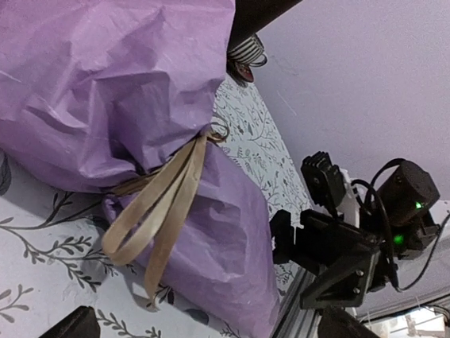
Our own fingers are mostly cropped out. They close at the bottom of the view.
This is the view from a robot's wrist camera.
> What is the separation between the fingertips and the tan ribbon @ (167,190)?
a: 7.5 centimetres
b: 3.9 centimetres
a
